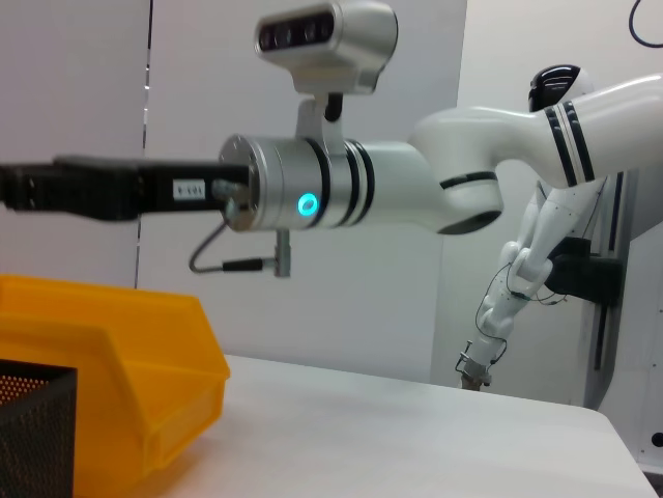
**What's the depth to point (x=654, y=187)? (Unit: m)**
1.71 meters

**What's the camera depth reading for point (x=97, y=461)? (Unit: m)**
0.41 meters

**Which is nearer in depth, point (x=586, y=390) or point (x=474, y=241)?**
point (x=586, y=390)

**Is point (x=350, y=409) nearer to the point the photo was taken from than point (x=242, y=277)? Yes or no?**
yes

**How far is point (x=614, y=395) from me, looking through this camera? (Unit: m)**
1.70 meters

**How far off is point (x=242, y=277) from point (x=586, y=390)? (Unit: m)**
1.30 meters

